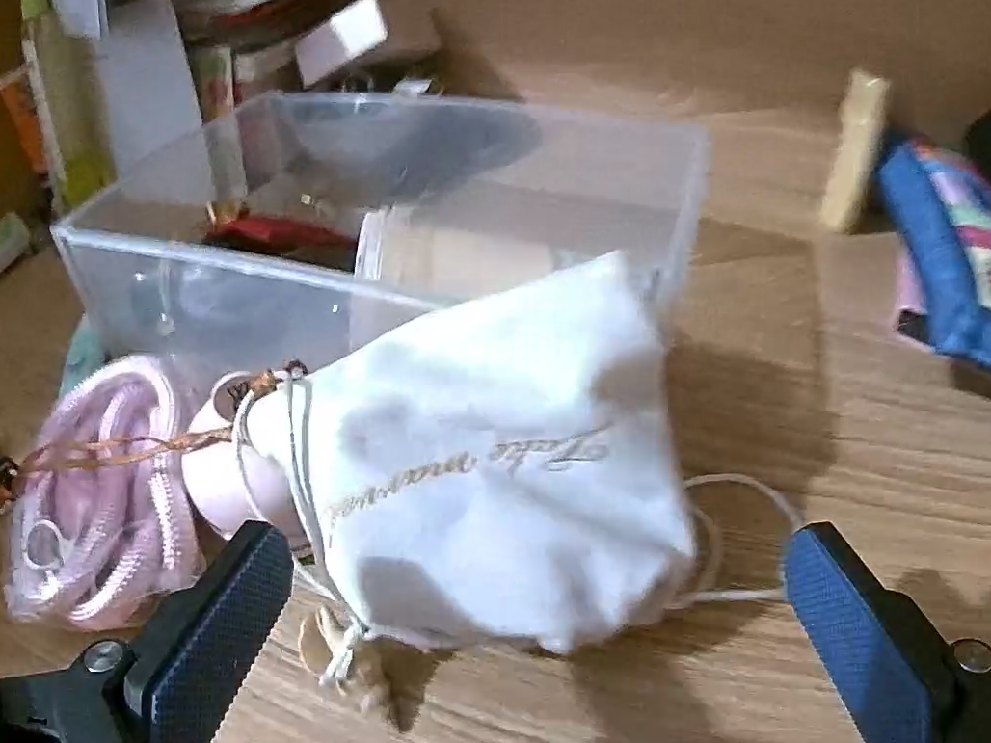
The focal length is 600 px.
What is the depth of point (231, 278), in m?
0.174
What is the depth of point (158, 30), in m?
0.275
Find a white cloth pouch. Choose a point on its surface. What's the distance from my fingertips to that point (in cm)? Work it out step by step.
Where the fingertips would meet: pixel (540, 527), depth ≈ 12.9 cm
White cloth pouch: pixel (483, 469), depth ≈ 12.3 cm
Forward = object depth - fingertip depth = 12.3 - 12.9 = -0.6 cm
Right of the fingertips ≈ -1.2 cm
Down from the fingertips ≈ -1.4 cm
Straight-line distance = √(forward² + right² + down²) = √((-0.6)² + (-1.2)² + (-1.4)²) = 1.9 cm
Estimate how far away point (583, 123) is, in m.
0.262
